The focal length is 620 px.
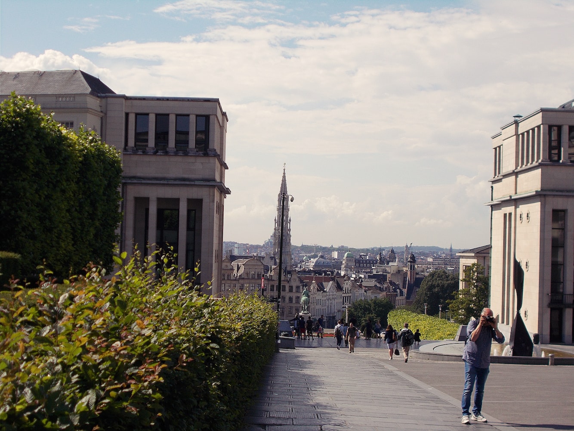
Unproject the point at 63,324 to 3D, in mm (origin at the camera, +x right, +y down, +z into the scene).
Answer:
(-1426, 690, 3959)

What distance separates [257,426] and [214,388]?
318 centimetres

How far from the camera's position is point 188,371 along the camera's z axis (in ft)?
15.6

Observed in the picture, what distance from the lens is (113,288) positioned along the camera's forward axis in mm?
5770

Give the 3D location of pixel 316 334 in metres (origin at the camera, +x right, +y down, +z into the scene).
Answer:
(3.09, 12.48, 65.12)

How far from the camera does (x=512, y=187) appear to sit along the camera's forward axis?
48.2 m

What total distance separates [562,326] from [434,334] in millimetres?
16991

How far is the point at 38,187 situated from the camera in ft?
87.7

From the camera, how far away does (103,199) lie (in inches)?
1330

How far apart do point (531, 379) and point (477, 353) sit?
28.4 ft

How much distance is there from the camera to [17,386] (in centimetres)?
297

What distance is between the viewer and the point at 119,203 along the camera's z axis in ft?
148

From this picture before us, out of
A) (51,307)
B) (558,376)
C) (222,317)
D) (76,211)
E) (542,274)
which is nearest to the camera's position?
(51,307)

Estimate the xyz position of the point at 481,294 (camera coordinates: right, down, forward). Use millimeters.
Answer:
(21924, 8886, 70188)

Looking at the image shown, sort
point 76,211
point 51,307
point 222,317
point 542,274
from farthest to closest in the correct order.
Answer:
point 542,274 → point 76,211 → point 222,317 → point 51,307

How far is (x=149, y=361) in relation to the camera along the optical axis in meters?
4.01

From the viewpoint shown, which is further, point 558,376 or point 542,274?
point 542,274

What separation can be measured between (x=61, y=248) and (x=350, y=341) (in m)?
14.4

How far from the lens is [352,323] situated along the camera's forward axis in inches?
1218

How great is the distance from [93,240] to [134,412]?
101 feet

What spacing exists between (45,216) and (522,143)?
35375 millimetres

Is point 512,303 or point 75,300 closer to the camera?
point 75,300

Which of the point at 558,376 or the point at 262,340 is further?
the point at 558,376
